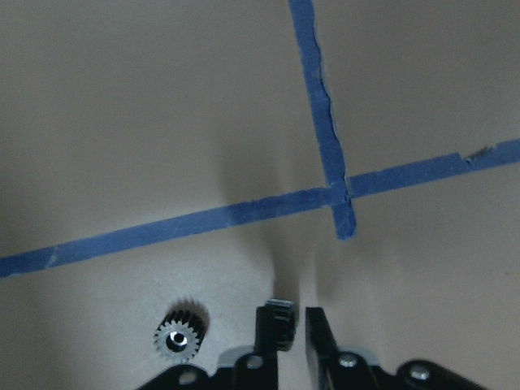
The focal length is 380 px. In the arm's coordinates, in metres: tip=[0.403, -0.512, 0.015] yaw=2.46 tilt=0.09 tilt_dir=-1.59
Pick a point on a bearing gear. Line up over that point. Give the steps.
Bearing gear: at (179, 336)
Where the gripper would land: (289, 331)
Offset right in the image ≈ -0.051 m
Offset up in the image ≈ -0.008 m
Image right, in the arm's axes = (cos(yaw), sin(yaw)) = (cos(2.46), sin(2.46)) = (-0.777, 0.630)
Image up, in the arm's axes = (-sin(yaw), cos(yaw)) = (-0.630, -0.777)
Move = offset right × image right + offset up × image up = -0.051 × (-0.777, 0.630) + (-0.008) × (-0.630, -0.777) = (0.045, -0.026) m
Target = tip + move = (0.403, -0.512) + (0.045, -0.026) = (0.448, -0.538) m
Length of the move = √(0.045² + (-0.026)²) = 0.052 m
Already lined up (within 0.02 m)? 0.052 ≥ 0.02, so no
